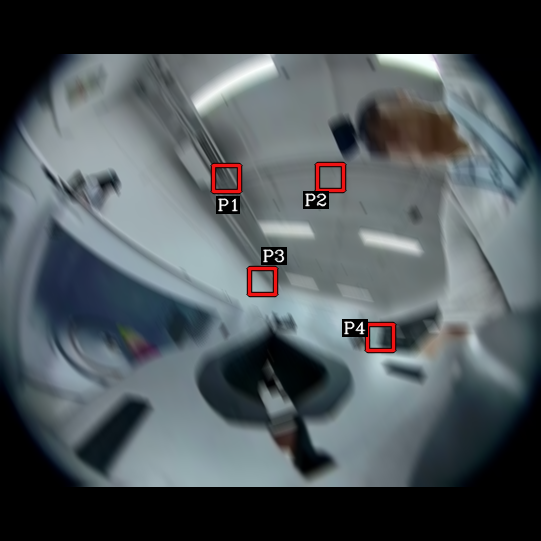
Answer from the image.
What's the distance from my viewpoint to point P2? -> approximately 2.01 m
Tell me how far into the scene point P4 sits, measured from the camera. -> approximately 3.83 m
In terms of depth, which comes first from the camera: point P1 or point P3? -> point P1
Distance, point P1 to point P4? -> approximately 7.44 m
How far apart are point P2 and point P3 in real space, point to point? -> approximately 4.84 m
